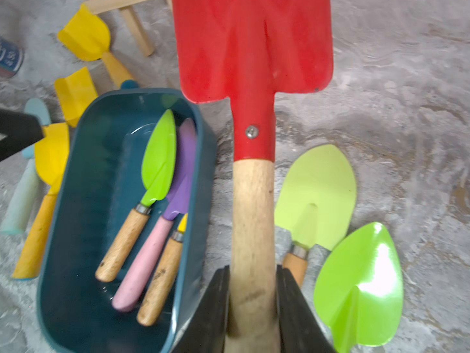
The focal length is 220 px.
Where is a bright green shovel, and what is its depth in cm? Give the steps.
Pixel: (358, 289)
Edge pixels: (313, 298), (402, 278)
Size in the image = sqrt((402 - 313)^2 + (298 - 278)^2) = 91 px
True size ≈ 8.0 cm
Depth = focal length * true size / size in the image = 220 * 8.0 / 91 = 19.3 cm
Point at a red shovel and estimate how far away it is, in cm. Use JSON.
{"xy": [252, 15], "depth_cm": 9.4}
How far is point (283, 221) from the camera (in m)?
0.231
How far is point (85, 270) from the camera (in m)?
0.257
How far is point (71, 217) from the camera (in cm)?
24.5
